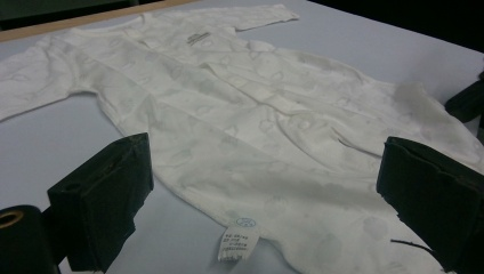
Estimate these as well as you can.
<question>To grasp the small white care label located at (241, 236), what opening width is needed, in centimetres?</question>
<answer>Something like 2.3 cm.</answer>
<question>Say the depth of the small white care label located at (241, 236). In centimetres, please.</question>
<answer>Roughly 15.8 cm from the viewpoint.</answer>
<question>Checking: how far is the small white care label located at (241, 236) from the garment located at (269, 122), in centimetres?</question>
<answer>I'd say 11.8 cm.</answer>
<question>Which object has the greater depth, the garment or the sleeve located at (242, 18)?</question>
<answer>The sleeve is the farther one.</answer>
